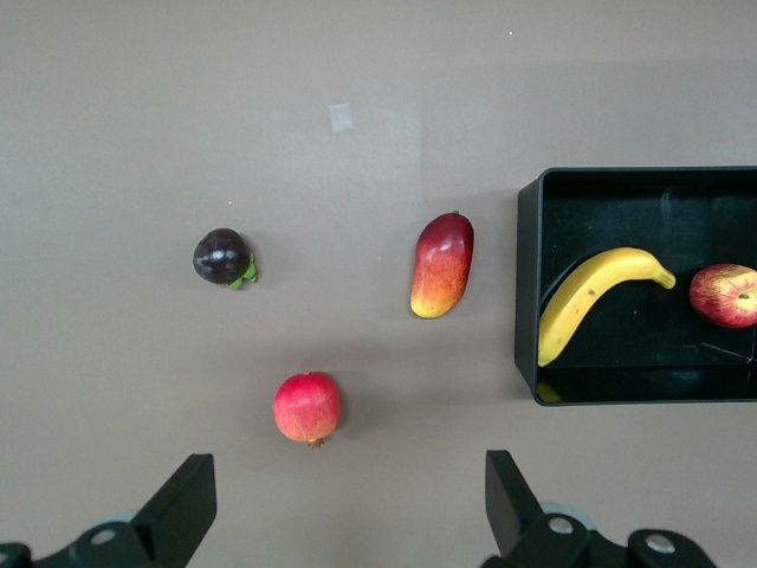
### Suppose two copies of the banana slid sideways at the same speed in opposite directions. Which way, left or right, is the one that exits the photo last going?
Left.

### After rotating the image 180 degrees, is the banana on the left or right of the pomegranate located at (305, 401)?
Left.

